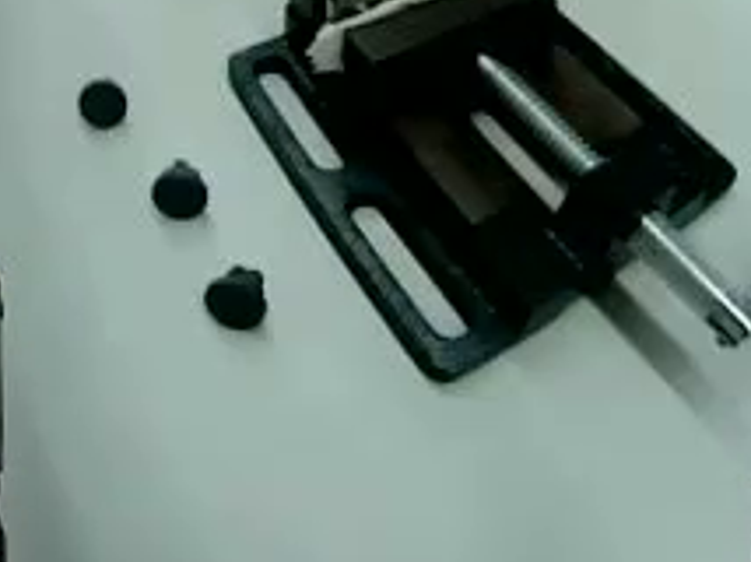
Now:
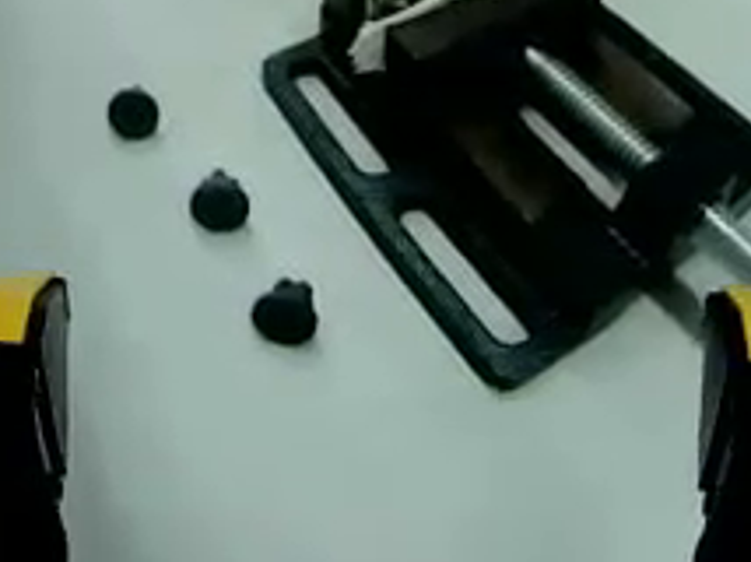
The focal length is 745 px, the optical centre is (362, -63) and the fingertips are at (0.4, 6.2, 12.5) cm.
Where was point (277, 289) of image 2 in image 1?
[229, 275]
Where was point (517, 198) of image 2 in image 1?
[463, 199]
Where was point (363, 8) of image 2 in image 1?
[324, 10]
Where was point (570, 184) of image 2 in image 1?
[516, 187]
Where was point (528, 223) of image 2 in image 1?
[471, 223]
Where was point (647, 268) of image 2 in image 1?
[583, 271]
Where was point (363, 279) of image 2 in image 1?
[313, 269]
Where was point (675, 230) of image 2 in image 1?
[613, 235]
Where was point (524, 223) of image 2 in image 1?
[468, 222]
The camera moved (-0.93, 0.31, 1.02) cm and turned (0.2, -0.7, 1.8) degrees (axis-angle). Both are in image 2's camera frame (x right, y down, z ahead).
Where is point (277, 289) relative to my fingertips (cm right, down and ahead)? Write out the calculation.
Same point in image 1: (229, 275)
Lens distortion: too large to triangulate
Depth by eye ≈ 19.8 cm
Right of the camera ≈ -2.5 cm
Down from the camera ≈ 10.2 cm
Offset = (right, down, depth) - fingertips = (-2.5, 10.2, 19.8) - (0.4, 6.2, 12.5) = (-2.9, 4.0, 7.3) cm
Between the fingers? no
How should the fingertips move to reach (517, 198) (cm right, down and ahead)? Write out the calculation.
Same point in image 1: (463, 199)
Lens distortion: too large to triangulate
Depth by eye ≈ 20.5 cm
Right of the camera ≈ 4.5 cm
Down from the camera ≈ 7.6 cm
Offset = (right, down, depth) - fingertips = (4.5, 7.6, 20.5) - (0.4, 6.2, 12.5) = (4.1, 1.4, 8.0) cm
Between the fingers? no
